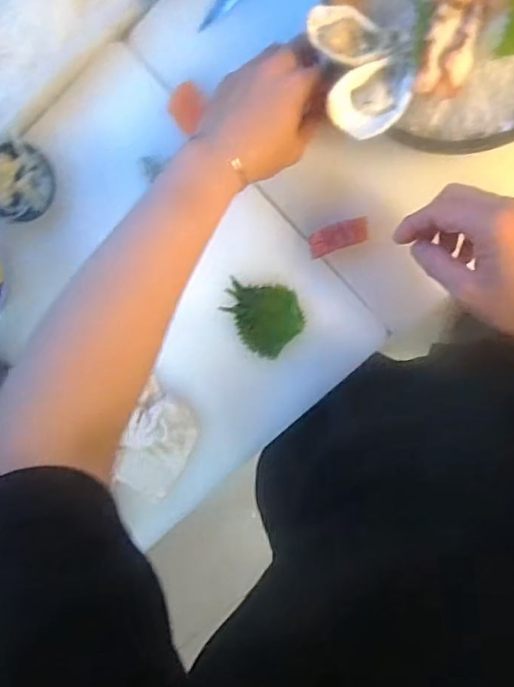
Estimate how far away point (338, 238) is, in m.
0.554
